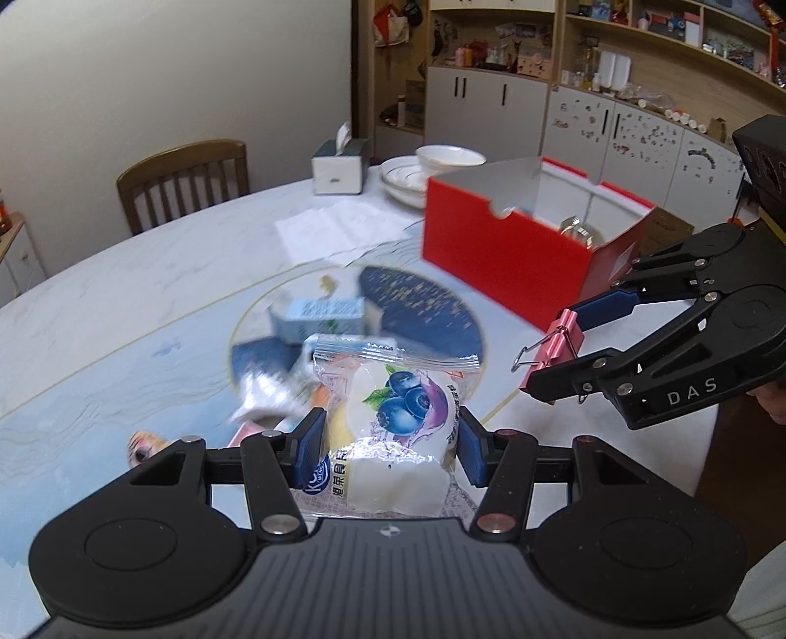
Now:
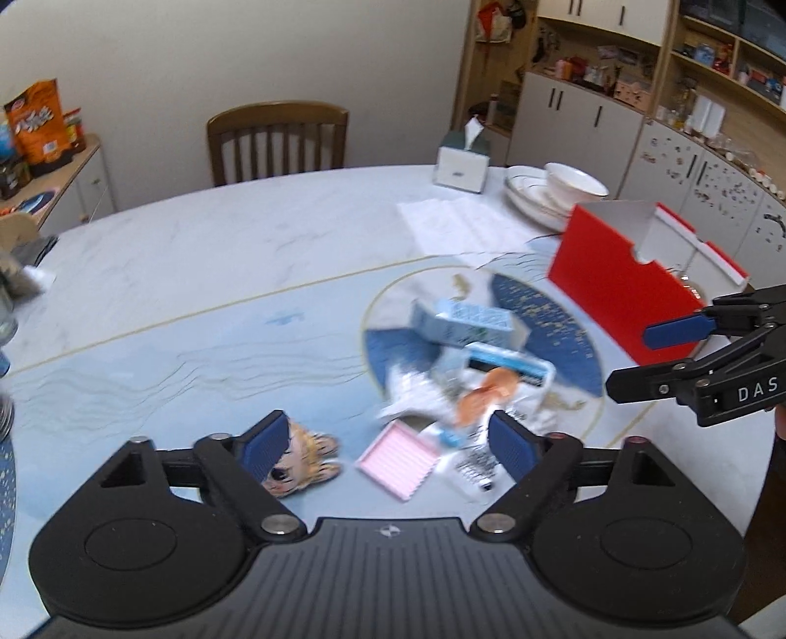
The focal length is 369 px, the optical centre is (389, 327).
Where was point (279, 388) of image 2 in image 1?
[159, 411]
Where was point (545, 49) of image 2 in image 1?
[443, 41]
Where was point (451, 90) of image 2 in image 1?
[346, 100]
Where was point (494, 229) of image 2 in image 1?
[370, 224]
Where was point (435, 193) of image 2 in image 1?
[314, 203]
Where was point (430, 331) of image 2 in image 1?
[287, 334]
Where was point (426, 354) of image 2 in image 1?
[286, 357]
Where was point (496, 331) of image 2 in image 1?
[346, 320]
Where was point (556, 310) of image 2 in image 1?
[430, 288]
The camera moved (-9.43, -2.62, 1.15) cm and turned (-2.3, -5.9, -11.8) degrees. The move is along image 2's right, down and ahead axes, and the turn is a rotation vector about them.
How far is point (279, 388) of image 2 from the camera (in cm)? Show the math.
Match in image 1: (159, 411)
Lens distortion: too large to triangulate
Depth ≈ 28.2 cm
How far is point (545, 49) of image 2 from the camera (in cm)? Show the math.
Match in image 1: (443, 41)
Lens distortion: too large to triangulate
Depth ≈ 193.3 cm
